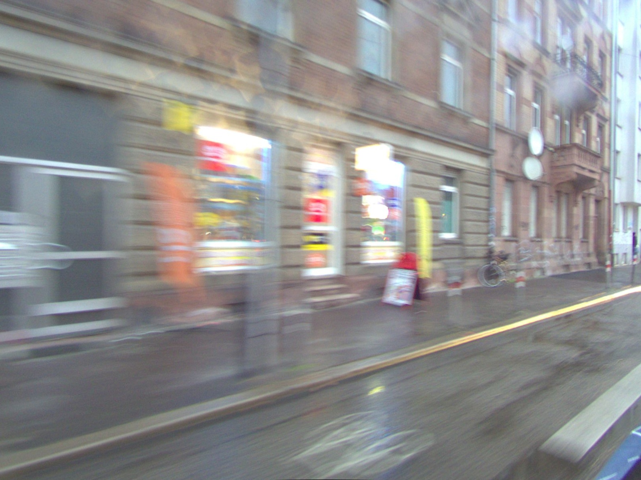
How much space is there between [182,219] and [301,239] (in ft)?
8.41

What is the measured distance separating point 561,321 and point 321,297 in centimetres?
1347

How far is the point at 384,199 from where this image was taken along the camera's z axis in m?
10.2

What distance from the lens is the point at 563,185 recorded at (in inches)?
637

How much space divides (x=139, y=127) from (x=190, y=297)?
254 centimetres

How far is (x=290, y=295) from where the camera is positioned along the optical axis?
24.6 feet

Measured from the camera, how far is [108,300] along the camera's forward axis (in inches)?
227

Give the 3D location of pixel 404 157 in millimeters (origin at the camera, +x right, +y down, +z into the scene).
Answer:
(2129, -2007, 9977)

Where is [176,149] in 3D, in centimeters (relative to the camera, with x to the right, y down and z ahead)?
(-222, -135, 616)

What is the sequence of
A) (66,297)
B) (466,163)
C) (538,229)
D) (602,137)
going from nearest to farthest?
(66,297), (466,163), (538,229), (602,137)

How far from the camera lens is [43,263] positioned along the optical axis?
533 centimetres

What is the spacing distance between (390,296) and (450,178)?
487 centimetres

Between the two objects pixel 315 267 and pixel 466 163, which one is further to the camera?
pixel 466 163

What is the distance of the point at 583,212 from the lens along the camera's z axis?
17.6m

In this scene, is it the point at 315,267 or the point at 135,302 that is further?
the point at 315,267

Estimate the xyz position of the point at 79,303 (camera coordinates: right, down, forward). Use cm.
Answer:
(-334, 85, 556)

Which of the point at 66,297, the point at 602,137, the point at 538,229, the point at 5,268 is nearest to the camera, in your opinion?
the point at 5,268

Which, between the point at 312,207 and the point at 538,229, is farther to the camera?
the point at 538,229

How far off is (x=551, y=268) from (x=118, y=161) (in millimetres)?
15159

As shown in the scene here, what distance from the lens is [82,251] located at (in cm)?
558

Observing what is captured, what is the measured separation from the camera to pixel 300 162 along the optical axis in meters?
7.62

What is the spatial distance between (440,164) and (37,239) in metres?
8.91

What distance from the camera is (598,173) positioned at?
16358 mm
